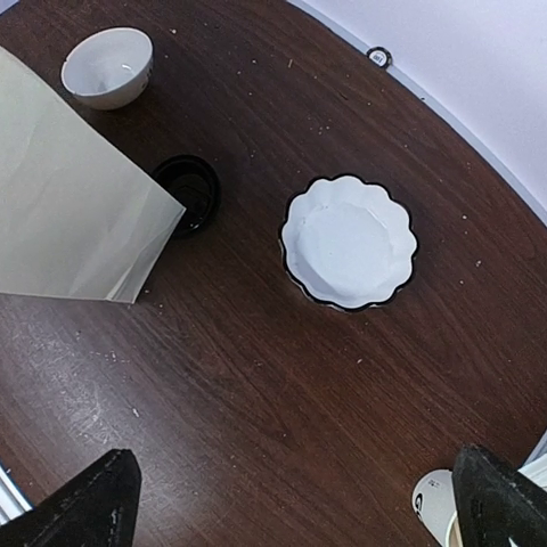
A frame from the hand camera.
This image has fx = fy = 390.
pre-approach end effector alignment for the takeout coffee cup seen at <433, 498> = Right: 13.2 cm; down: 23.1 cm
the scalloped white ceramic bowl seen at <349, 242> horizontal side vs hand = Right
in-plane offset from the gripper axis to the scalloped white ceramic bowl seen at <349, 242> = Right: 5.9 cm; down: 4.7 cm
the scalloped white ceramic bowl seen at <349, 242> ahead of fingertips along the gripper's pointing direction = 31.9 cm
